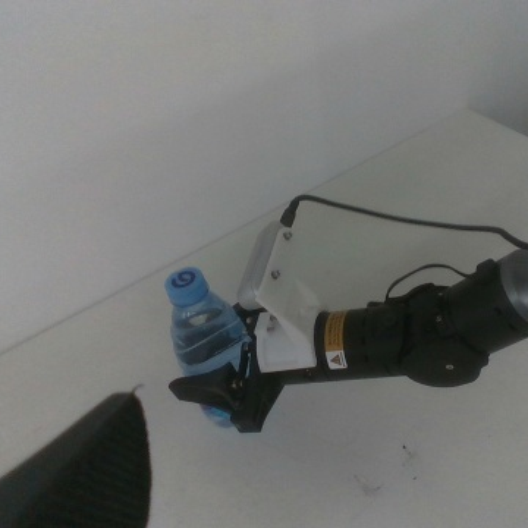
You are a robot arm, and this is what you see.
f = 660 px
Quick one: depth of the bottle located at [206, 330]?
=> 20.4 inches
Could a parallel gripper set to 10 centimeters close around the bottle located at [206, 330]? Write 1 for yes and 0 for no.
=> 1
